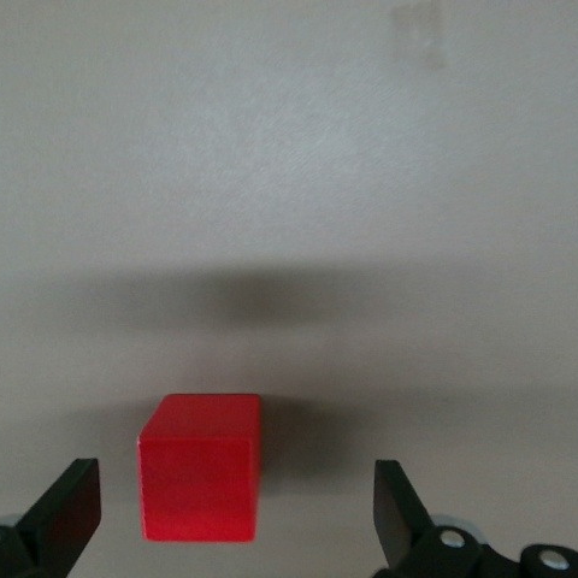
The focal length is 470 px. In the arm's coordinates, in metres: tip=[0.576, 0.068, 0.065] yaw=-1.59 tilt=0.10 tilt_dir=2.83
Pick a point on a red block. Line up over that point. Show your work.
Red block: pixel (200, 440)
Spot straight below the gripper: (244, 430)
Gap right in the image ≈ -0.017 m
Gap up in the image ≈ 0.000 m
Image right, in the arm's axes = (cos(yaw), sin(yaw)) = (cos(-1.59), sin(-1.59)) = (-0.019, -1.000)
Image up, in the arm's axes = (-sin(yaw), cos(yaw)) = (1.000, -0.019)
Move = gap right * image right + gap up * image up = -0.017 * (-0.019, -1.000) + 0.000 * (1.000, -0.019) = (0.000, 0.017) m
Goal = tip + move = (0.576, 0.068) + (0.000, 0.017) = (0.576, 0.085) m
Distance to move = sqrt(0.000^2 + 0.017^2) = 0.017 m
Lined up before moving (within 0.02 m)? 0.017 < 0.02, so yes
